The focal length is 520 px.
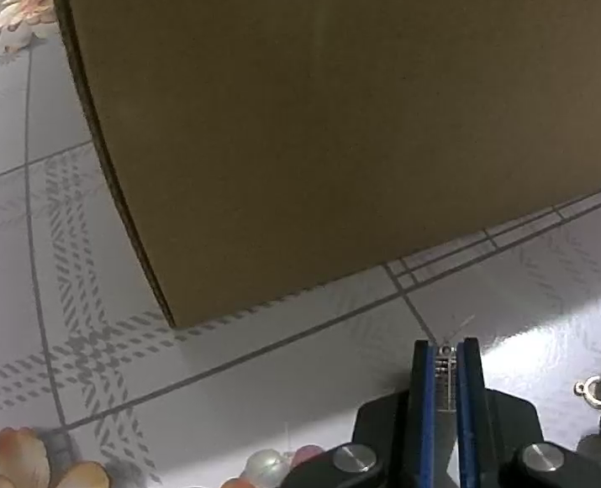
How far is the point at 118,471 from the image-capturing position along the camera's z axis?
0.110 m

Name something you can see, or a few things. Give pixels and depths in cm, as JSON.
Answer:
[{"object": "plain brown cardboard box", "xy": [420, 47], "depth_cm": 8.2}]

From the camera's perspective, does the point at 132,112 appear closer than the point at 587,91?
Yes

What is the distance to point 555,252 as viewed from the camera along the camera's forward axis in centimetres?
14.7

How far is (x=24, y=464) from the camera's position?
0.357 feet

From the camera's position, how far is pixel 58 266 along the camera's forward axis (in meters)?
0.143

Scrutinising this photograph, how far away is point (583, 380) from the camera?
122 mm

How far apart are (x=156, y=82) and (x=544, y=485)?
0.272 ft

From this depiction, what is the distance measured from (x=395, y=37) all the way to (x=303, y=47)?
0.016 metres

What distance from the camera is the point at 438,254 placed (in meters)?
0.146

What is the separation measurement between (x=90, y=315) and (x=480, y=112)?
112mm

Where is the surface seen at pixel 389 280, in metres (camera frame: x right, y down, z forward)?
(0.025, 0.010, 0.141)

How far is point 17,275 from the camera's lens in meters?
0.141

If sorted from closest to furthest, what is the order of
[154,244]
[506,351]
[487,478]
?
[487,478]
[154,244]
[506,351]

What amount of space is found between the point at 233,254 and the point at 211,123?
3.8 centimetres

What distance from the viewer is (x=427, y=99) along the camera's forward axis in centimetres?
9.3

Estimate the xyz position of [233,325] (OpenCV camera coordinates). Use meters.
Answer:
(-0.018, 0.021, 0.133)

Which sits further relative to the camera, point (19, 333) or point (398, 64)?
point (19, 333)
